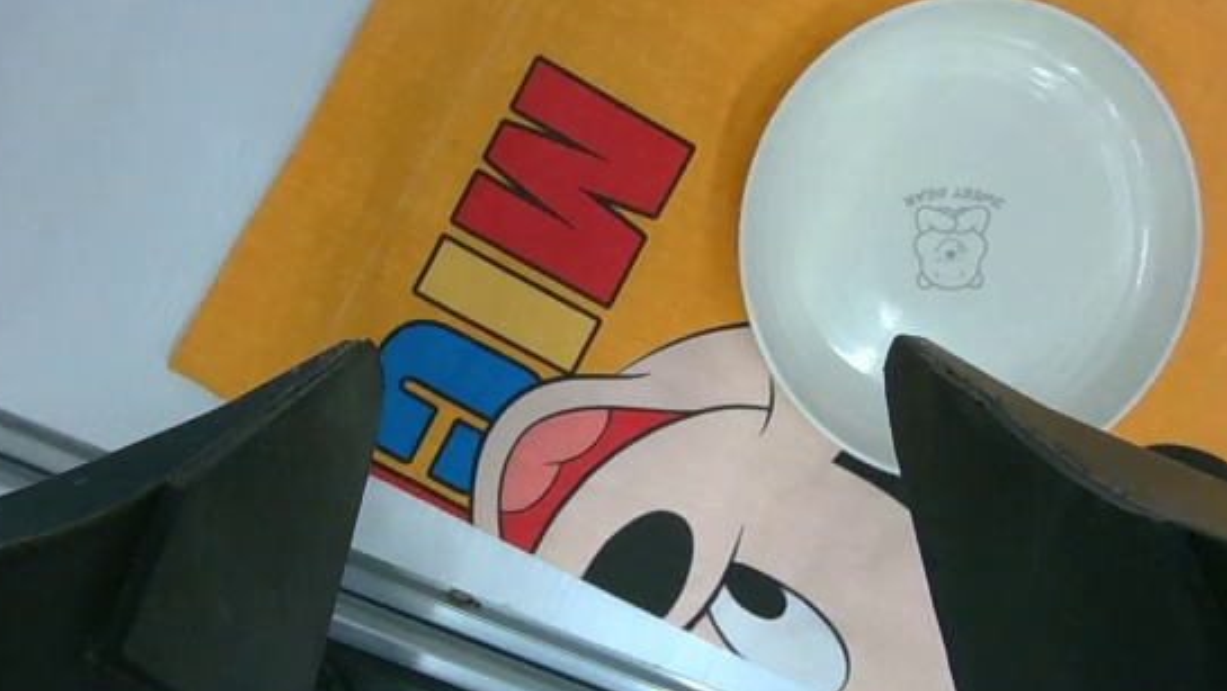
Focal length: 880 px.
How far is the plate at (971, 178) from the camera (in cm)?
37.3
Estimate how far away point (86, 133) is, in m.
0.334
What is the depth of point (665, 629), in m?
0.375
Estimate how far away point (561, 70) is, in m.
0.351
